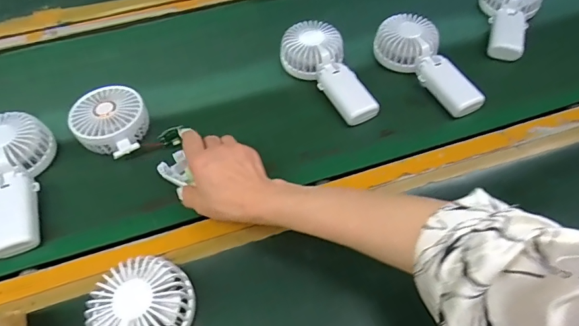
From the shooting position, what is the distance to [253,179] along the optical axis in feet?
1.263

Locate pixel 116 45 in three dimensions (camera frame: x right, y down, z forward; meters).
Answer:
(-0.281, -0.191, 0.665)

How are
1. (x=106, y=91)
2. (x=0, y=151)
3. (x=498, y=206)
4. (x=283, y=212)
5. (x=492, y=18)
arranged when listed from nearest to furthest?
1. (x=498, y=206)
2. (x=283, y=212)
3. (x=0, y=151)
4. (x=106, y=91)
5. (x=492, y=18)

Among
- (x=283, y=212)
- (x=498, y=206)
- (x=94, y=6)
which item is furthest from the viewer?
(x=94, y=6)

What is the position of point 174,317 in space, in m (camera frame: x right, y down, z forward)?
(-0.100, 0.134, 0.358)

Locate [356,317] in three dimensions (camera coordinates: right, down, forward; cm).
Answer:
(6.4, 14.7, 38.8)

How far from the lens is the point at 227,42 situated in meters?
0.677

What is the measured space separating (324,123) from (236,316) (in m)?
0.267

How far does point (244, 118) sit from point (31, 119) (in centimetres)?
26.6

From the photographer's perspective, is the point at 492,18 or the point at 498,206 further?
the point at 492,18

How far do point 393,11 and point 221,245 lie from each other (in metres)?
1.113

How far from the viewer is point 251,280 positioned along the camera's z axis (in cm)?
41.1

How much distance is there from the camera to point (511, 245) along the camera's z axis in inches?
10.21

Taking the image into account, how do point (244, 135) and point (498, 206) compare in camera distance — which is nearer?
point (498, 206)

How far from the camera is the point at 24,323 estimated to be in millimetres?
353

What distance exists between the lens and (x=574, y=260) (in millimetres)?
234

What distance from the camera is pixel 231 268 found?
41.3 cm

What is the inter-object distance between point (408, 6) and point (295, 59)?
0.915 meters

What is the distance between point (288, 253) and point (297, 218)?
0.076 m

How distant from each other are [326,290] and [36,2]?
0.784 metres

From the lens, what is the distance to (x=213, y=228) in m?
0.437

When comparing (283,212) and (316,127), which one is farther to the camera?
(316,127)

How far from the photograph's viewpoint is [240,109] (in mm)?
601
